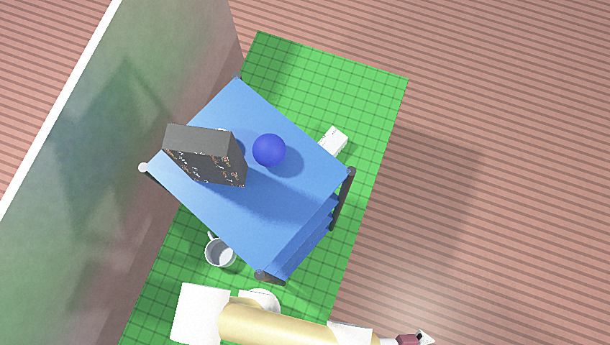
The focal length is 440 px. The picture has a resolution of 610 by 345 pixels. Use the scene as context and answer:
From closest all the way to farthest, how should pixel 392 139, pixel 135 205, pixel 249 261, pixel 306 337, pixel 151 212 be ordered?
pixel 249 261
pixel 306 337
pixel 135 205
pixel 151 212
pixel 392 139

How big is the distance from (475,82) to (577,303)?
126.6 cm

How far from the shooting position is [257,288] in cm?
134.8

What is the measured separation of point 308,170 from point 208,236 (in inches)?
30.40

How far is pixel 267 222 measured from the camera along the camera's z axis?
0.729 meters

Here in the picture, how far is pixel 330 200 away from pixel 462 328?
1555 mm

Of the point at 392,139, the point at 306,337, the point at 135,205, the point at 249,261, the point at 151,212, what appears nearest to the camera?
the point at 249,261

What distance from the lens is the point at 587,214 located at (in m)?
2.301

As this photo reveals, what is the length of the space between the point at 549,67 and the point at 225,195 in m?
2.440

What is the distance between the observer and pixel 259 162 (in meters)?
0.721

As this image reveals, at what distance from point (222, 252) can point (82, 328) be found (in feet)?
1.516

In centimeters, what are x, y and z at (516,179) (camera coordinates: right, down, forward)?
(112.8, 3.6, 235.4)

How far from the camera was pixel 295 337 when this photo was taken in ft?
3.056

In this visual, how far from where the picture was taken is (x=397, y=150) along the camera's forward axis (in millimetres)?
2401

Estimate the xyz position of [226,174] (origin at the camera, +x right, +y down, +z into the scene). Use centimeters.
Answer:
(-12.0, 0.3, 66.9)

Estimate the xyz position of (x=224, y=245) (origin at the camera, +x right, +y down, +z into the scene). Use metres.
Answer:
(-0.257, 0.234, 1.411)

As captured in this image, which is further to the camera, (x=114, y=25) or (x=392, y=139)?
(x=392, y=139)

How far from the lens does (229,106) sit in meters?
0.784

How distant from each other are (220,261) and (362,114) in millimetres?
686

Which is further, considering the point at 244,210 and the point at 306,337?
the point at 306,337

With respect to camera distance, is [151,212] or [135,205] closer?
[135,205]

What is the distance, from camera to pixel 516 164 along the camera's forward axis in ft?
7.794

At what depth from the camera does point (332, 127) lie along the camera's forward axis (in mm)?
1443
